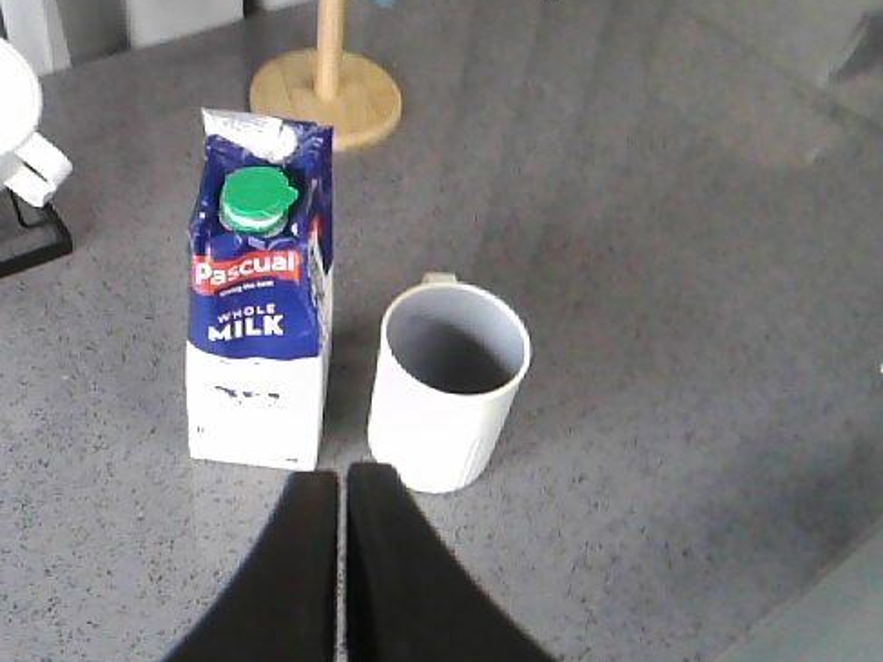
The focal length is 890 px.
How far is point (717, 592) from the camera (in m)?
0.48
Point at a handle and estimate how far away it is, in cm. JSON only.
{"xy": [46, 165], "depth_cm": 53.3}
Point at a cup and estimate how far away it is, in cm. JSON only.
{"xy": [454, 345], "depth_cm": 53.0}
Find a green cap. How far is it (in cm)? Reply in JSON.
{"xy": [260, 193], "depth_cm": 40.2}
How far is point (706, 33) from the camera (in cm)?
87.0
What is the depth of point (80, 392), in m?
0.56
